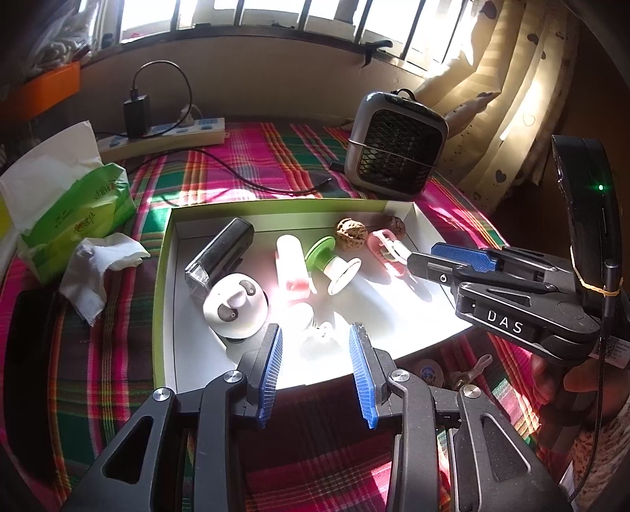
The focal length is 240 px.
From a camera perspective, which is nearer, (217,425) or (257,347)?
(217,425)

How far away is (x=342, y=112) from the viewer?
1.675ft

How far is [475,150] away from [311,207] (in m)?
0.70

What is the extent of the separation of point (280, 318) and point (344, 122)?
1.745 feet

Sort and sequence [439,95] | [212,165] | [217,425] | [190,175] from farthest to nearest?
1. [439,95]
2. [212,165]
3. [190,175]
4. [217,425]

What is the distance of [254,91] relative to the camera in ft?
1.35

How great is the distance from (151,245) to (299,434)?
0.19m

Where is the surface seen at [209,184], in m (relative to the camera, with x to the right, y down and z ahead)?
(-0.122, -0.096, 0.251)

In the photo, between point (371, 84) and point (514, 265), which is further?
point (371, 84)

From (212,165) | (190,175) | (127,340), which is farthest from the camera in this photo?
(212,165)

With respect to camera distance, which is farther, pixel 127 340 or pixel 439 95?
pixel 439 95

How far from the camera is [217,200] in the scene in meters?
0.23

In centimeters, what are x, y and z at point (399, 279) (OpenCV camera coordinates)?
(7.8, 1.1, 21.3)

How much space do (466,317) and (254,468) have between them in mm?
142

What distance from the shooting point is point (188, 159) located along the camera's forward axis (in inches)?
11.17

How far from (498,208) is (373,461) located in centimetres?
106.6

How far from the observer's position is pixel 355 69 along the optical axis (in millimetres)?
427

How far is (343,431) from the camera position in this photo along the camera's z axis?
125 mm

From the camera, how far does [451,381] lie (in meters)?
0.15

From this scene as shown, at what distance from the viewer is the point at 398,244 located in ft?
0.69

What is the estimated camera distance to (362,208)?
0.754ft

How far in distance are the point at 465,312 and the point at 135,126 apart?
1.505ft

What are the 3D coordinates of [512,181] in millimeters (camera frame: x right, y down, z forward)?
(738, -323, 634)
